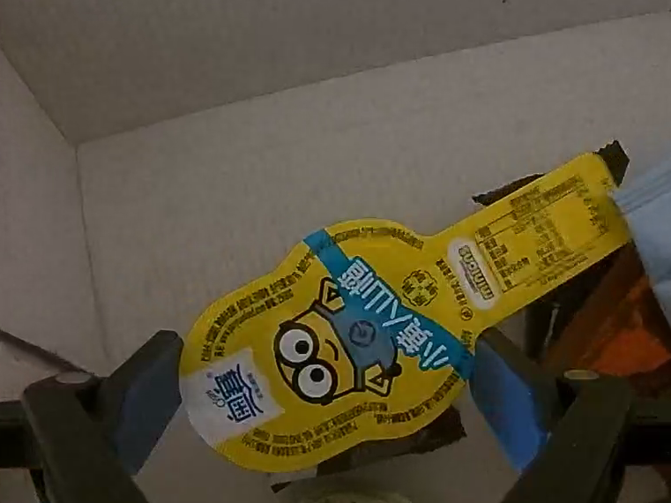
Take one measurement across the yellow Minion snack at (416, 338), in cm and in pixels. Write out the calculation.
Actual size: about 4.7 cm
Edges: (379, 219), (441, 414)
Size in pixels = sqrt((441 - 379)^2 + (414 - 219)^2) = 205 px
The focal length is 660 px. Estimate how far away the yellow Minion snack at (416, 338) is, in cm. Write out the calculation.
Depth = focal length * actual size / size in pixels = 660 * 4.7 / 205 = 15.1 cm
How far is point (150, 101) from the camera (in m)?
0.240
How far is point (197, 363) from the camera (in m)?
0.144
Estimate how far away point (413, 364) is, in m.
0.144
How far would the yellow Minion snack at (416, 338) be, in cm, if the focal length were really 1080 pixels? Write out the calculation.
Depth = focal length * actual size / size in pixels = 1080 * 4.7 / 205 = 24.8 cm
